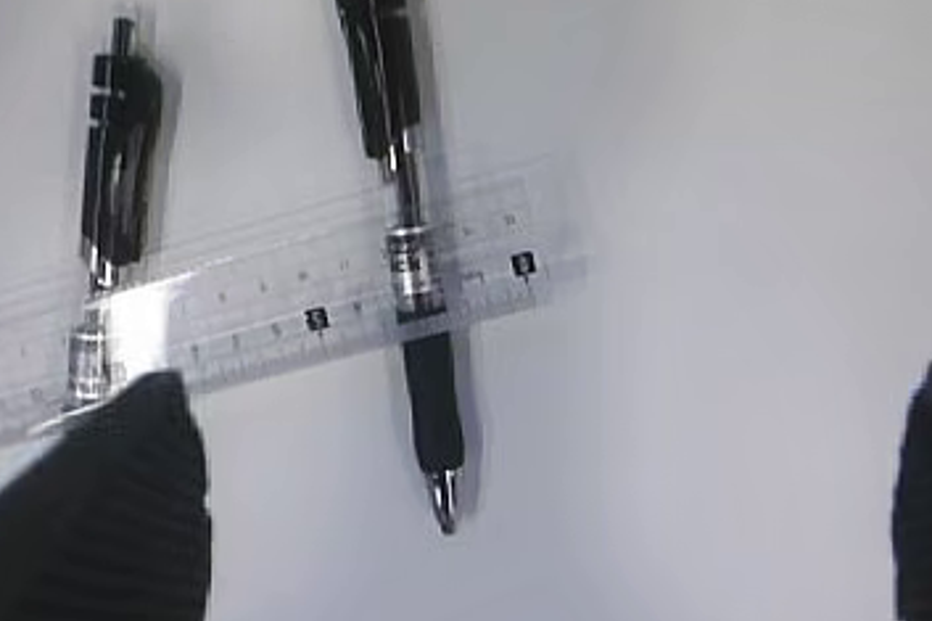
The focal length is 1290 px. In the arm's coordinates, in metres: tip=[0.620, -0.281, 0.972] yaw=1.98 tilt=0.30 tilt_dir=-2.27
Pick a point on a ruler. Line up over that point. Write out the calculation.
Ruler: at (252, 302)
Going straight down, the gripper lands at: (632, 122)
Error right in the image ≈ -0.088 m
Error up in the image ≈ -0.042 m
Image right, in the arm's axes = (cos(yaw), sin(yaw)) = (cos(1.98), sin(1.98)) = (-0.398, 0.917)
Image up, in the arm's axes = (-sin(yaw), cos(yaw)) = (-0.917, -0.398)
Move = error right · image right + error up · image up = -0.088 · (-0.398, 0.917) + (-0.042) · (-0.917, -0.398) = (0.074, -0.064) m
Target = tip + move = (0.620, -0.281) + (0.074, -0.064) = (0.694, -0.345) m
Length of the move = √(0.074² + (-0.064)²) = 0.098 m
Lined up before moving (within 0.02 m)? 0.098 ≥ 0.02, so no
